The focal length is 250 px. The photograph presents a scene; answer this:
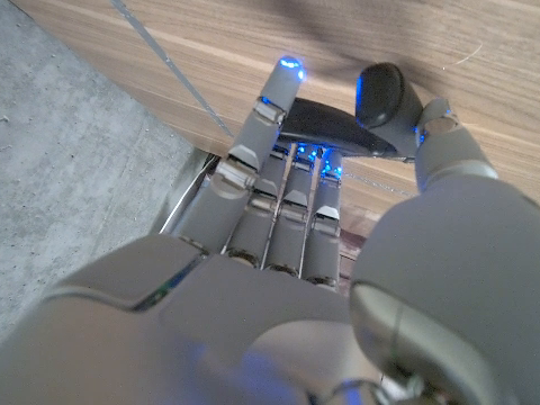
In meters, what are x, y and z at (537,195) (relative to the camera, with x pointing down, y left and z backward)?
(-0.009, -0.318, -0.255)

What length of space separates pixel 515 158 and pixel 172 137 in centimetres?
74.3

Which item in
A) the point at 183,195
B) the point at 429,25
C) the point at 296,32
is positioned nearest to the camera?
the point at 429,25

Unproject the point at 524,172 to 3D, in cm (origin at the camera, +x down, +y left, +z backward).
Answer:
(-3.0, -26.9, -22.9)

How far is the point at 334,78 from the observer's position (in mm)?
229

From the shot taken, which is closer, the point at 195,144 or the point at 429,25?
the point at 429,25

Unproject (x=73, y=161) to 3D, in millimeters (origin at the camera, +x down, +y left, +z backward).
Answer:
(-70, 360, -527)

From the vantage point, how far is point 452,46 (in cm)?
14.8

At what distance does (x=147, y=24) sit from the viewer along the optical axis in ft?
0.941

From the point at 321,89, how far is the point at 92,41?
0.336m

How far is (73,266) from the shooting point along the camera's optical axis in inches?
23.34

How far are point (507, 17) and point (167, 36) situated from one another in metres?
0.299

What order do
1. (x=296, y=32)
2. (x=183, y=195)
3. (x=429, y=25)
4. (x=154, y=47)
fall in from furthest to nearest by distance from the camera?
1. (x=183, y=195)
2. (x=154, y=47)
3. (x=296, y=32)
4. (x=429, y=25)

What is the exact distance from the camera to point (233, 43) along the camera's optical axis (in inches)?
9.80

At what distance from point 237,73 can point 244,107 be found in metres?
0.082

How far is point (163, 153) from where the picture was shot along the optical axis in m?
0.734

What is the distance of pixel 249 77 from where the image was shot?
0.968ft

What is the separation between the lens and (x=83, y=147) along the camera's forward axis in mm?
534

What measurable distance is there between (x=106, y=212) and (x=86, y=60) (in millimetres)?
289

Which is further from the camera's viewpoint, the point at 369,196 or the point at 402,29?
the point at 369,196

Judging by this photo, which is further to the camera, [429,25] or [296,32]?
[296,32]

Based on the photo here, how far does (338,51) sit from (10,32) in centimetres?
46.0

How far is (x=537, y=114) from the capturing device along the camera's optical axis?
16.2cm
